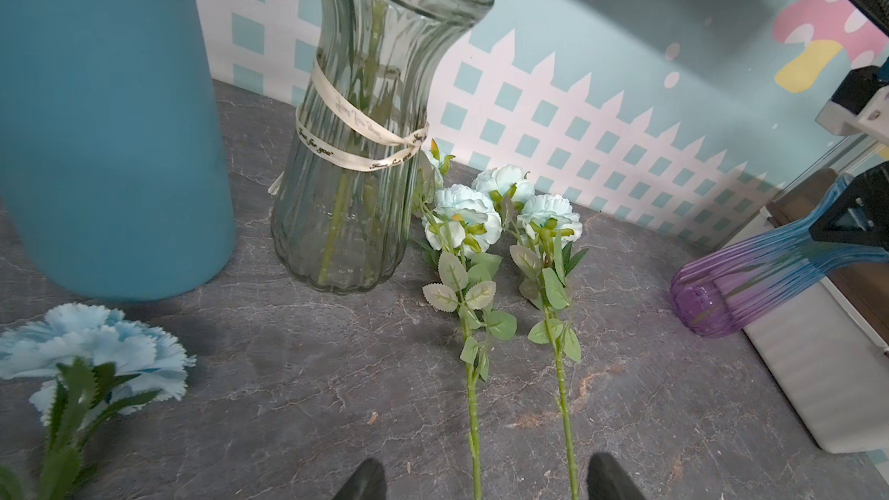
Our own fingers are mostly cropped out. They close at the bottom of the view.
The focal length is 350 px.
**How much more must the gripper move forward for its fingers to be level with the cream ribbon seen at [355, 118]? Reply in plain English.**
Moving straight along its axis, the tool tip reaches the level of the cream ribbon seen at [355, 118] after 5.6 in.

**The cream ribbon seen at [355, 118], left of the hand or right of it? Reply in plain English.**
To grasp the cream ribbon seen at [355, 118], the jaws have to slide left.

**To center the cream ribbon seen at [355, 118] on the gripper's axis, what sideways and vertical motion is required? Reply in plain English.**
Aligning the claw with the cream ribbon seen at [355, 118] in the gripper's own frame takes 2.7 in left and 2.9 in up.

